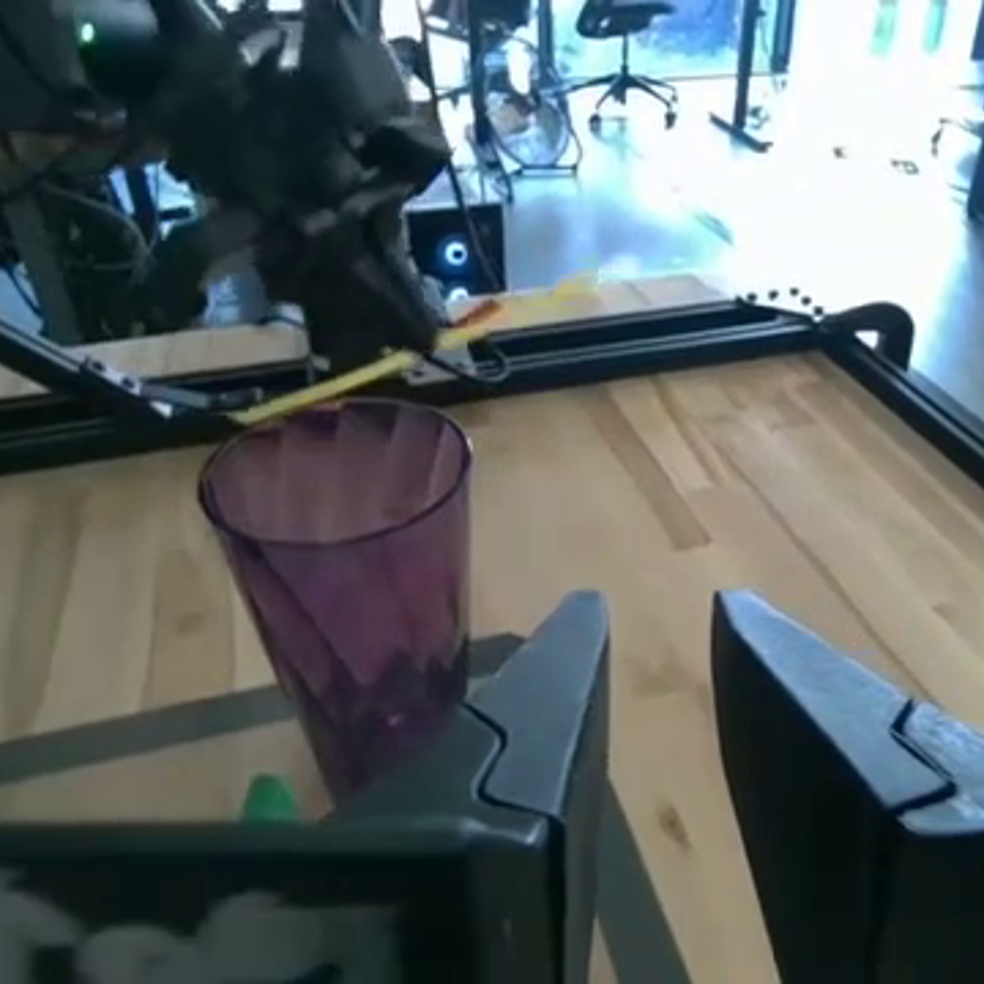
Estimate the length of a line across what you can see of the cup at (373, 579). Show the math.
Physical size: about 7.6 cm
Edge pixels: (258, 630), (468, 538)
Size in pixels = sqrt((468 - 258)^2 + (630 - 538)^2) = 229 px
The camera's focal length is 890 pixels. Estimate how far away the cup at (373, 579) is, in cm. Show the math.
Depth = focal length * physical size / size in pixels = 890 * 7.6 / 229 = 29.5 cm
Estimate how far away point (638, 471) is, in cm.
57.3
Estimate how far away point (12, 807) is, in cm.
36.7
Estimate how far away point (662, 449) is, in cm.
59.4
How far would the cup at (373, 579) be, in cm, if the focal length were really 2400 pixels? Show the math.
Depth = focal length * physical size / size in pixels = 2400 * 7.6 / 229 = 79.7 cm
